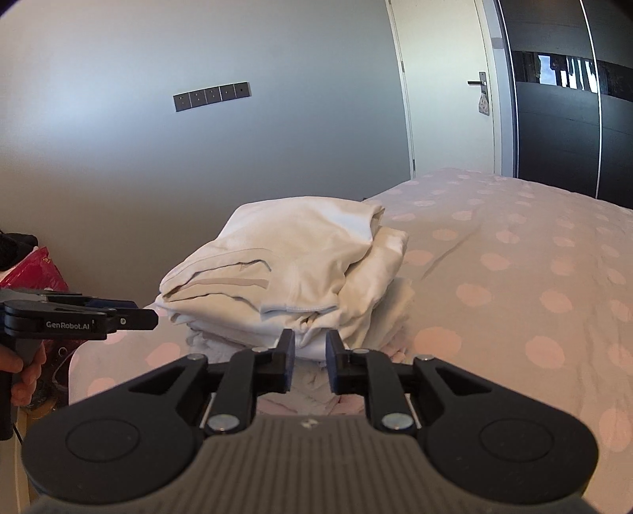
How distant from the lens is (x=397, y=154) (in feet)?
7.88

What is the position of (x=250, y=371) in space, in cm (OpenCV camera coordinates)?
(-1.8, 3.1, 8.1)

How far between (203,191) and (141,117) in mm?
537

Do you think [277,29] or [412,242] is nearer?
[412,242]

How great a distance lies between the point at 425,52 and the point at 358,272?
252.5cm

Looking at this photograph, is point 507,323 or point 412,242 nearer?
point 507,323

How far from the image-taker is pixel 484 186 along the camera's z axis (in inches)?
42.08

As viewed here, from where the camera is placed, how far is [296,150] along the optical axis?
1.77 metres

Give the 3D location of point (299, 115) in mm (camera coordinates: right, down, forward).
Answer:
(-83, -949, 1701)

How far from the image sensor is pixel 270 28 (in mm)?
1365

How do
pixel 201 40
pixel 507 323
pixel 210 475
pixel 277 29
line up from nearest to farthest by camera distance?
pixel 210 475 → pixel 507 323 → pixel 201 40 → pixel 277 29

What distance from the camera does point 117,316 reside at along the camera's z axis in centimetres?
19.5

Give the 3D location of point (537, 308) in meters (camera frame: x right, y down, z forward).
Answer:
(0.424, 0.079, 0.437)

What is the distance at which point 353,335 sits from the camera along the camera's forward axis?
0.26 metres

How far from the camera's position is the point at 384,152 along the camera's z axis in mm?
2282

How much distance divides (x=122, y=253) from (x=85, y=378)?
101.7 centimetres

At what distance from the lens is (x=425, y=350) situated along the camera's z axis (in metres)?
0.42

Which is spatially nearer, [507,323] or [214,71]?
[507,323]

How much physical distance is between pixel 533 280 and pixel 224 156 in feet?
4.97

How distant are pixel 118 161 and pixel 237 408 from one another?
1539 millimetres

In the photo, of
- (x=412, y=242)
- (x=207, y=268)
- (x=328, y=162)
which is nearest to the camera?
(x=207, y=268)

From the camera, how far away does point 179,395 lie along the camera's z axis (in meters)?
0.06

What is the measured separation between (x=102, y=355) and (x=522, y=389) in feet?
2.61
